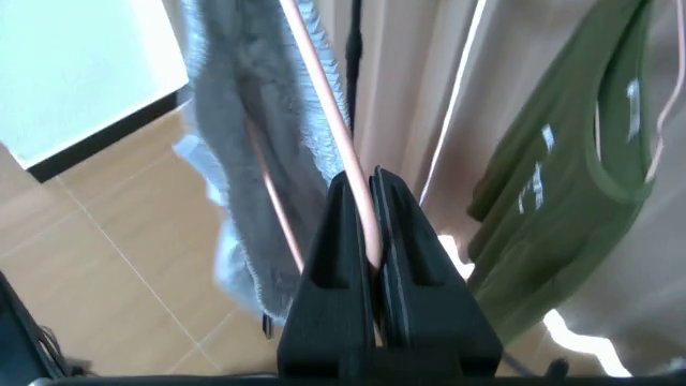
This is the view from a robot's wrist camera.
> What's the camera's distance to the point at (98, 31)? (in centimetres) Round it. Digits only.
143
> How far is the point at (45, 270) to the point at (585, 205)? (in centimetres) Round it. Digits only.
167
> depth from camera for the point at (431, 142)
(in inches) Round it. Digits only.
38
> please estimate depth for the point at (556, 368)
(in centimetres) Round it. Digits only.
98
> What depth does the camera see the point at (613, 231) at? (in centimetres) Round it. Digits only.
30
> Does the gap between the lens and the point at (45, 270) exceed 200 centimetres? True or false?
false
